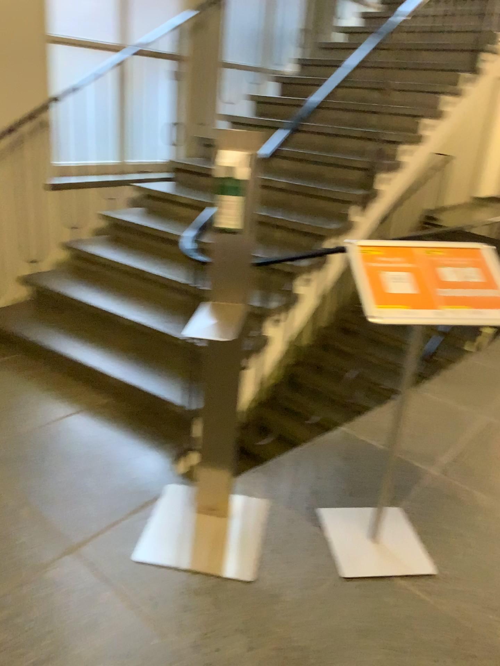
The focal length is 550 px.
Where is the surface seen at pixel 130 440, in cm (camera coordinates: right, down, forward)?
(-53, 51, 245)

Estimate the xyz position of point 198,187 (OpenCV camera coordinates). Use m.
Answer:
(-0.37, -1.01, 4.03)

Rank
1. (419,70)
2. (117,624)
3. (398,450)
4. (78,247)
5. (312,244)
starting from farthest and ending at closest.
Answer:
(419,70), (78,247), (312,244), (398,450), (117,624)

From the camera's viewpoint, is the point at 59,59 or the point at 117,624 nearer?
the point at 117,624

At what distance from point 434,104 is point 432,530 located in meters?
3.16

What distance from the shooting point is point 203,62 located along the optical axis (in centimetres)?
458

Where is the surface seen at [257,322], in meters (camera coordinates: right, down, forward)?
(0.04, -0.01, 2.33)

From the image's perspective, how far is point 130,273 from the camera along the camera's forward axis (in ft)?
11.1

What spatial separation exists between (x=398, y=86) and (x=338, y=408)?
262 centimetres

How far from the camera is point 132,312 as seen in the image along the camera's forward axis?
292cm

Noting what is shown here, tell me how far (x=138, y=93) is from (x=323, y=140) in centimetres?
135

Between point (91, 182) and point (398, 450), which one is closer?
point (398, 450)

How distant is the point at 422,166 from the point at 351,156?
1.68 ft

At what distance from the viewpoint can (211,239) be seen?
1.68 m

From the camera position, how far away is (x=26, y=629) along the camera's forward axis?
154cm

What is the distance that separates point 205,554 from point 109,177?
9.40 feet

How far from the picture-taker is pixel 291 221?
3357 millimetres

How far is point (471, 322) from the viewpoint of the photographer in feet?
5.02

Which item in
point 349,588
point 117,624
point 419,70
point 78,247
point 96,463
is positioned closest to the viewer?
point 117,624

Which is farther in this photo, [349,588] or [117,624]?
[349,588]

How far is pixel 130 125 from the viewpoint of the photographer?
3936 millimetres

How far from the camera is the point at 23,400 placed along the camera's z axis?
2.67 metres

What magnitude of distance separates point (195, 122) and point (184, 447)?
10.9 ft
